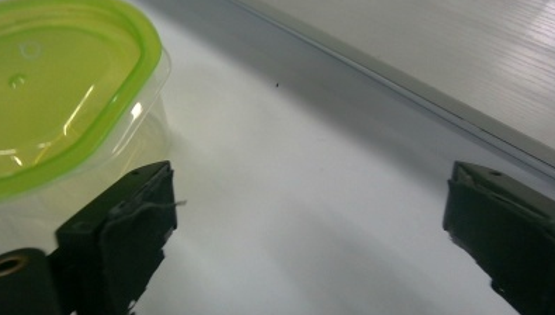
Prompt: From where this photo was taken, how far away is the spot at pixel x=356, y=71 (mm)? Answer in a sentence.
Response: The range from the camera to the spot at pixel x=356, y=71 is 188 millimetres.

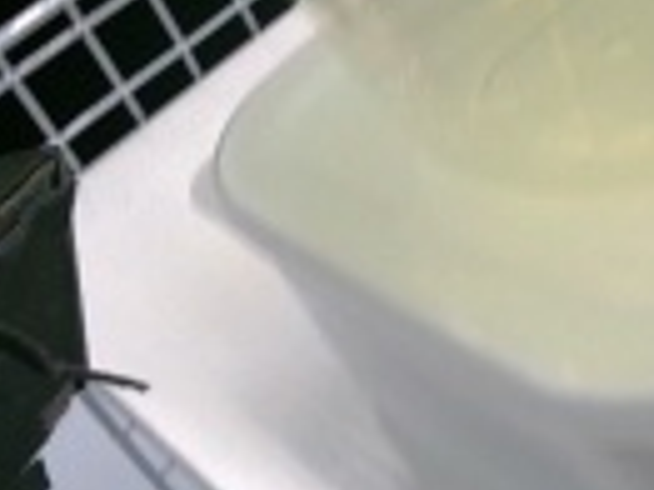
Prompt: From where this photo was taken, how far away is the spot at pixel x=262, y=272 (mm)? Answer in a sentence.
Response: The range from the camera to the spot at pixel x=262, y=272 is 277 millimetres.

